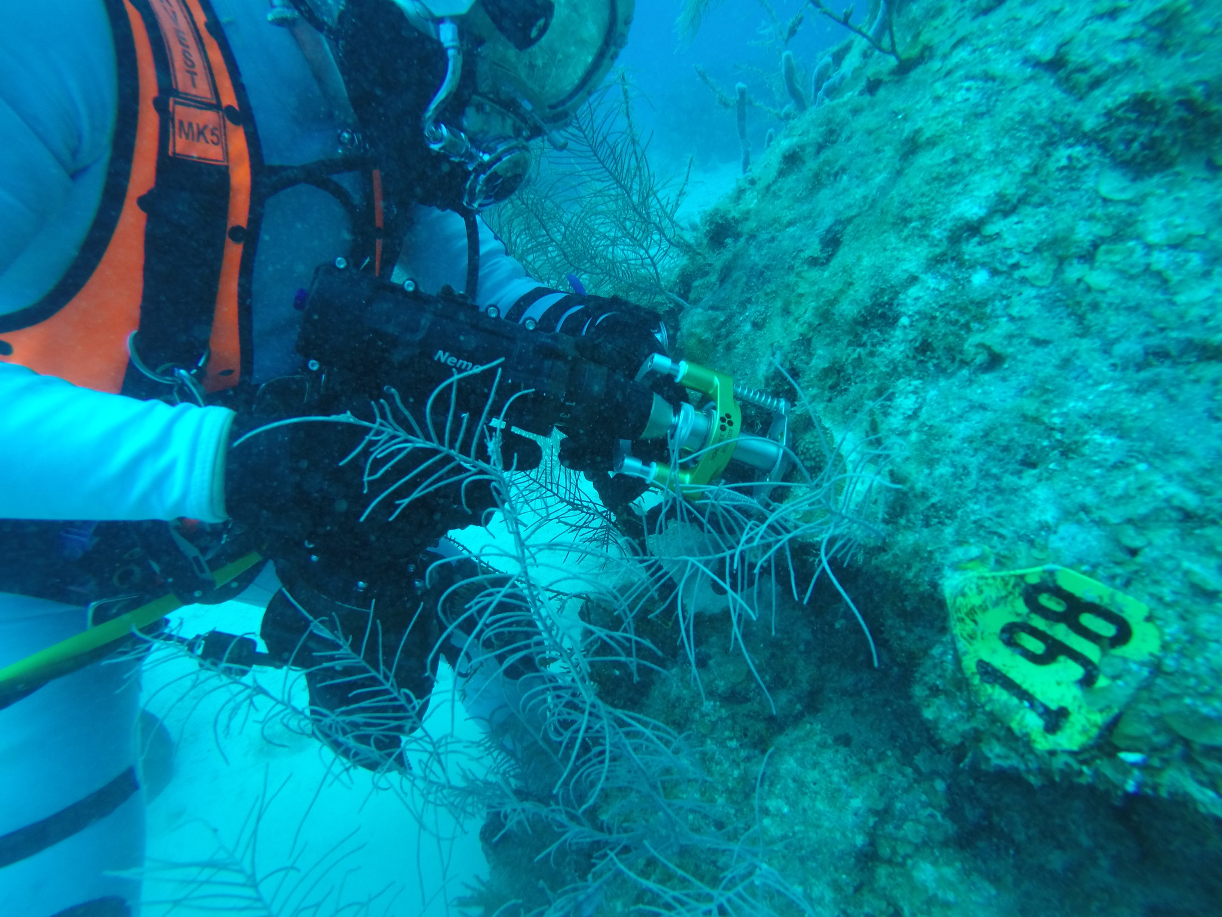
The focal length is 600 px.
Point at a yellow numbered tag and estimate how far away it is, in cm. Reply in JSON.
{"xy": [1051, 649], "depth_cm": 24.7}
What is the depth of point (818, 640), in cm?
36.3
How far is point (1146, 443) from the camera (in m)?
0.258
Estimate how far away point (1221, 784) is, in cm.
22.1
